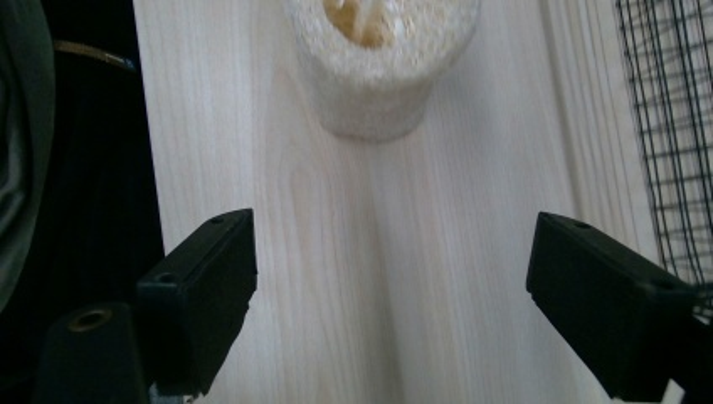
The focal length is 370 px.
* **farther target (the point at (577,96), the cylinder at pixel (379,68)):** point at (577,96)
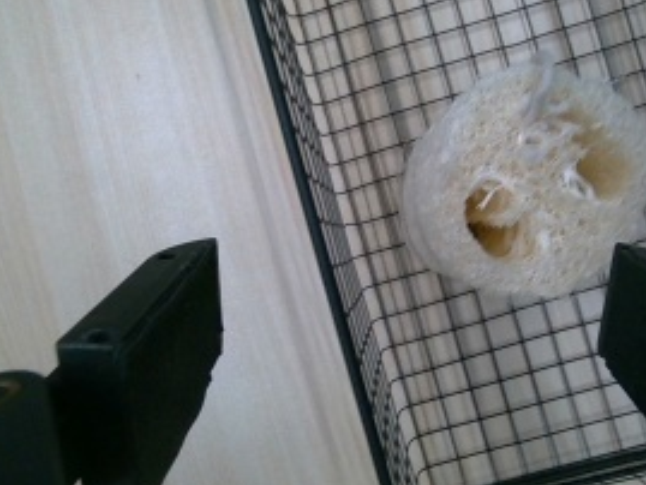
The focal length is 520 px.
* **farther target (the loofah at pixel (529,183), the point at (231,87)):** point at (231,87)
